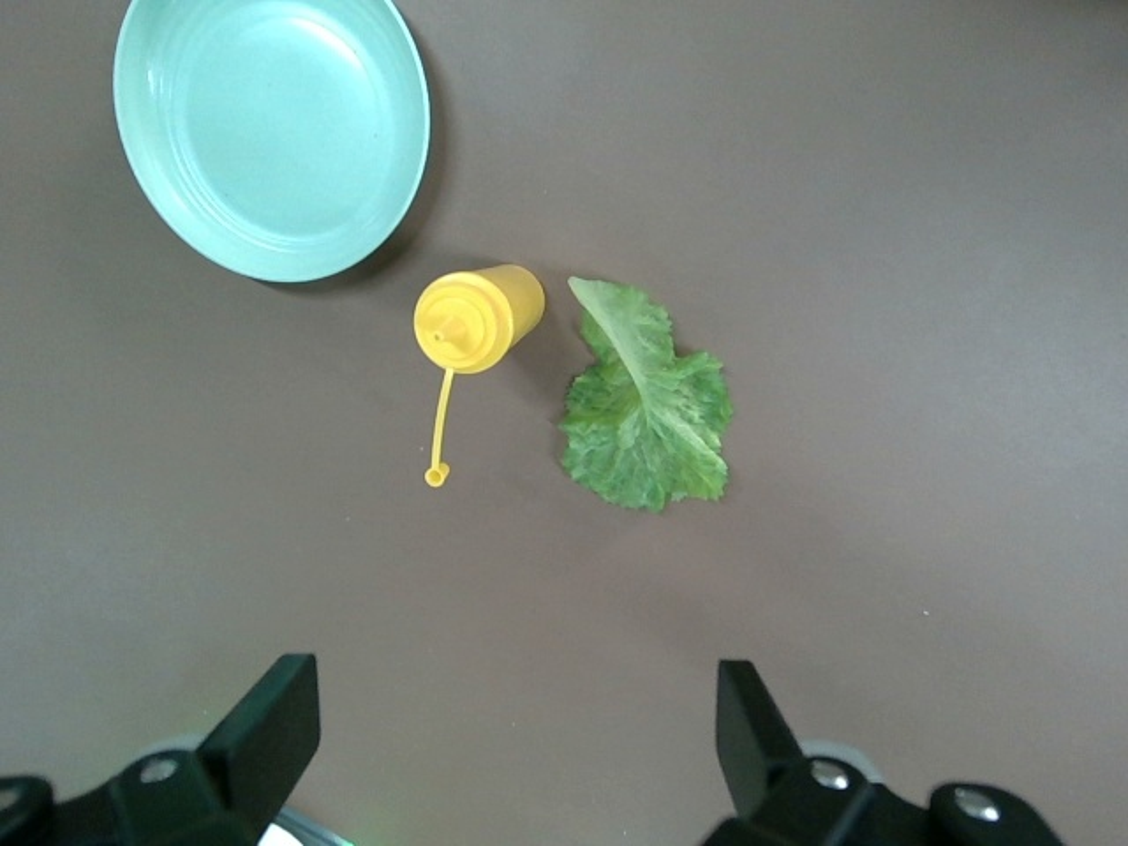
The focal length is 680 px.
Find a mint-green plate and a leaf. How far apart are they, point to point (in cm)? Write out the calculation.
Mint-green plate: pixel (275, 115), depth ≈ 43.1 cm
Leaf: pixel (644, 423), depth ≈ 44.8 cm
Gap in the image plane ≈ 30.7 cm
Depth gap = 44.8 - 43.1 = 1.7 cm
Straight-line distance = √(gap in the image plane² + depth gap²) = √(30.7² + 1.7²) = 30.7 cm
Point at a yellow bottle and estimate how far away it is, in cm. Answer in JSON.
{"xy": [471, 312], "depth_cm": 30.7}
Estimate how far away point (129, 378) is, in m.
0.495
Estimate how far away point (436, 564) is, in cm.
51.2
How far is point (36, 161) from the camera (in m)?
0.459
